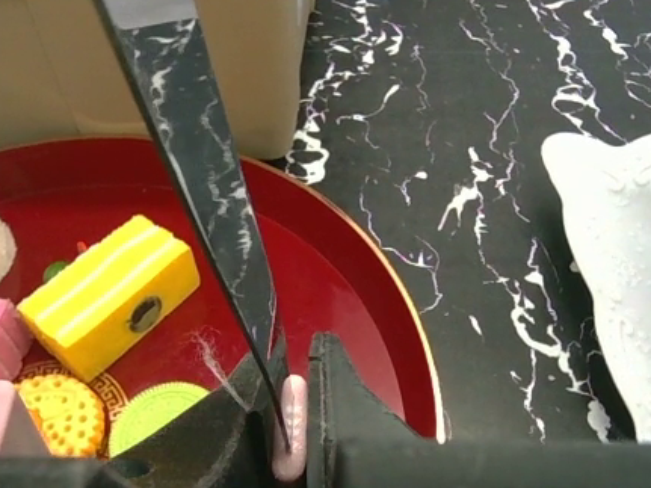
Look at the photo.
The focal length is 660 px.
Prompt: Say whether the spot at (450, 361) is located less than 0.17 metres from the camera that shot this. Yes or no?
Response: No

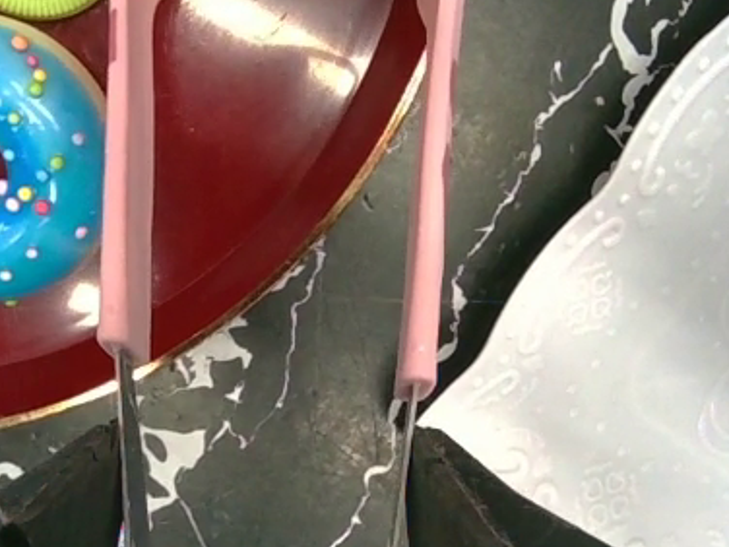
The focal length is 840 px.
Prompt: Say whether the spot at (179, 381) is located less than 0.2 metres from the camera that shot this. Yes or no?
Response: No

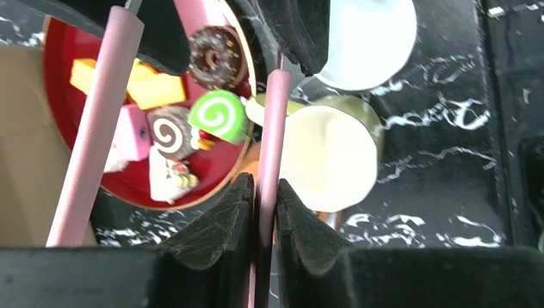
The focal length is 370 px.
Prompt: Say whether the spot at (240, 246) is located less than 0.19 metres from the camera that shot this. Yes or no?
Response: Yes

